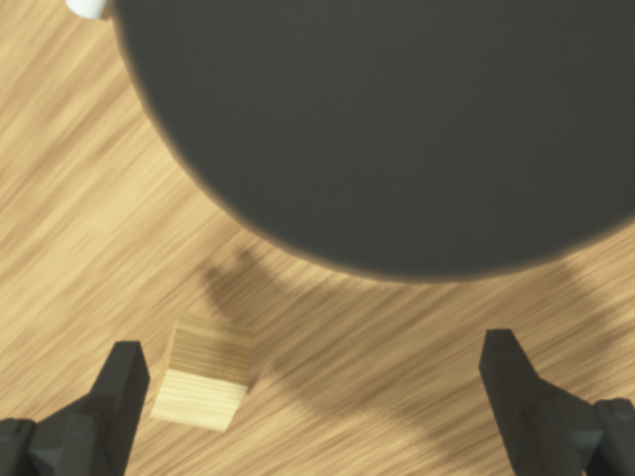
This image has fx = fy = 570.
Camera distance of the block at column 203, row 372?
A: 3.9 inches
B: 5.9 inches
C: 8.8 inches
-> C
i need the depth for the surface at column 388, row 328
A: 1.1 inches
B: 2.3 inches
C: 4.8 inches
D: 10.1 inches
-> D
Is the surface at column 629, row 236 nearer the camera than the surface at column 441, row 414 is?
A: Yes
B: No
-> A
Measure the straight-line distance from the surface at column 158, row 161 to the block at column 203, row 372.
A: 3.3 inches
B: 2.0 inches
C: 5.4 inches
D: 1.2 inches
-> A
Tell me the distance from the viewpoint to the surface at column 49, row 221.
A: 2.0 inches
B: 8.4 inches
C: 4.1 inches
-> B
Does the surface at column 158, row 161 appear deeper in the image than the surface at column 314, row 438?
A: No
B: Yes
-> A
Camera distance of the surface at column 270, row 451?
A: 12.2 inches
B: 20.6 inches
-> A
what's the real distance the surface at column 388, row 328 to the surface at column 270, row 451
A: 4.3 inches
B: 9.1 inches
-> A
